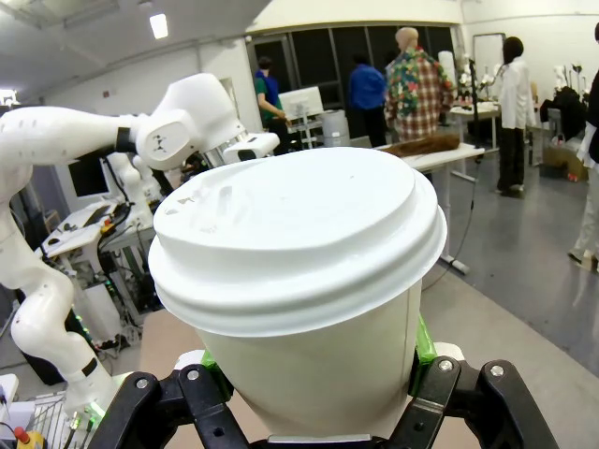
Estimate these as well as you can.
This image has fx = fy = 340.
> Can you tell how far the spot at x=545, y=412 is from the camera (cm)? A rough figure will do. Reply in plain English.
The camera is separated from the spot at x=545, y=412 by 112cm.
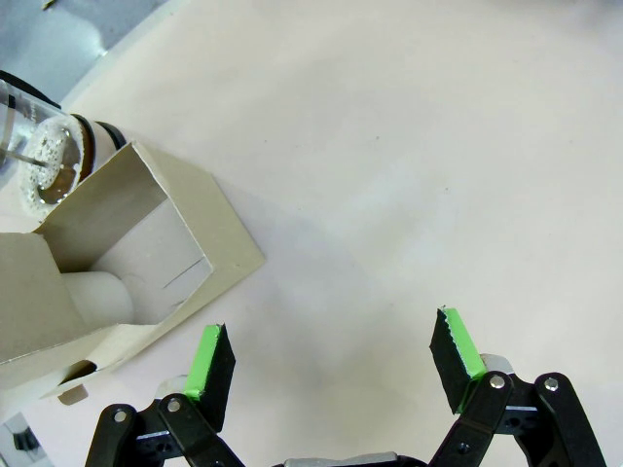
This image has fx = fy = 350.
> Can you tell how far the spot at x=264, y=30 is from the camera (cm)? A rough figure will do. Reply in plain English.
The camera is separated from the spot at x=264, y=30 by 25cm.
